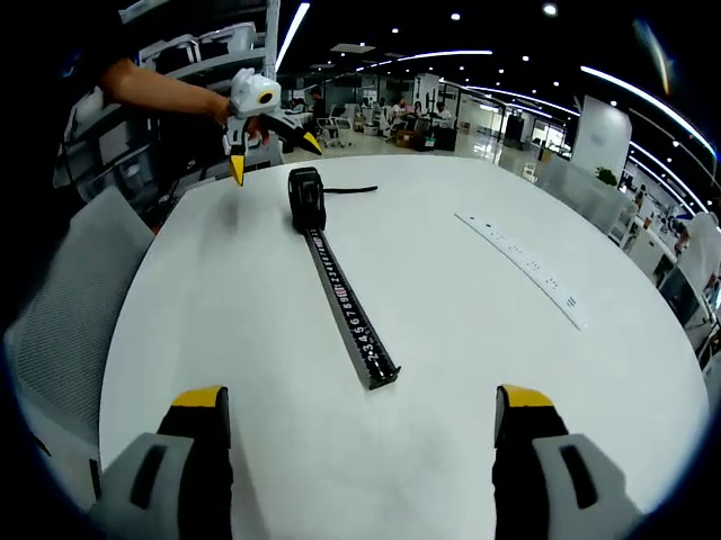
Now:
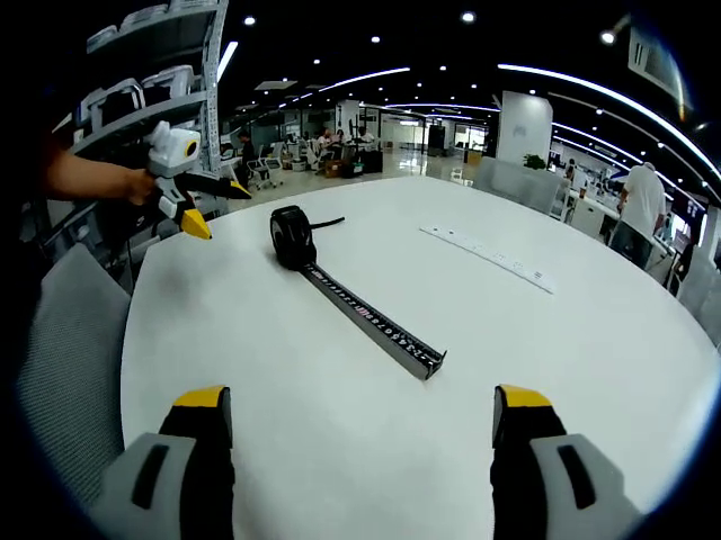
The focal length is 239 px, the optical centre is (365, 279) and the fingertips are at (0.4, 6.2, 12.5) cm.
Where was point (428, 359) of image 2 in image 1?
[380, 368]
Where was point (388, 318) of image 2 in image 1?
[361, 307]
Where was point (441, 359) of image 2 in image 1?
[394, 373]
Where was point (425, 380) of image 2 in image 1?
[369, 390]
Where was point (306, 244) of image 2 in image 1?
[318, 208]
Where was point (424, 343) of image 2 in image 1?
[383, 348]
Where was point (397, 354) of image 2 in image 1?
[352, 351]
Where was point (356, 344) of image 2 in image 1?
[323, 326]
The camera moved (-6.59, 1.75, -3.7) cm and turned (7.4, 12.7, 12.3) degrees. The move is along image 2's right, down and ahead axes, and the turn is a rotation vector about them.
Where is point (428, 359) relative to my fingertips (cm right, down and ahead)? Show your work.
Match in image 1: (380, 368)
Lens distortion: small
With the camera's turn undone = (380, 368) rotated by (-7.4, -12.7, -12.3) degrees = (350, 405)
Shift in x = 350 - 428 = -78 px
Pixels from centre = 350 - 365 = -15 px
Depth = (focal length * move right - pixels from centre * move ahead) / shift = (239 * (-6.59) - (-15) * (-3.7)) / (-78) = (-1575.01 - 55.5) / (-78) = -1630.51 / (-78) = 20.9 cm
Right of the camera ≈ 6.0 cm
Down from the camera ≈ 7.6 cm
From the fingertips = (right, down, depth) - fingertips = (6.0, 7.6, 20.9) - (0.4, 6.2, 12.5) = (5.6, 1.4, 8.4) cm
Between the fingers? no
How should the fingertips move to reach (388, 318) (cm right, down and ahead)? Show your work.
Match in image 1: (361, 307)
Lens distortion: small
With the camera's turn undone = (361, 307) rotated by (-7.4, -12.7, -12.3) degrees = (316, 346)
Shift in x = 316 - 388 = -72 px
Pixels from centre = 316 - 365 = -49 px
Depth = (focal length * move right - pixels from centre * move ahead) / shift = (239 * (-6.59) - (-49) * (-3.7)) / (-72) = (-1575.01 - 181.3) / (-72) = -1756.31 / (-72) = 24.4 cm
Right of the camera = (x - centre x) * depth / focal length = (388 - 365) * 24.4 / 239 = 2.3 cm
Down from the camera = (y - centre y) * depth / focal length = (318 - 279) * 24.4 / 239 = 4.0 cm
From the fingertips = (right, down, depth) - fingertips = (2.3, 4.0, 24.4) - (0.4, 6.2, 12.5) = (1.9, -2.2, 11.9) cm
Between the fingers? no
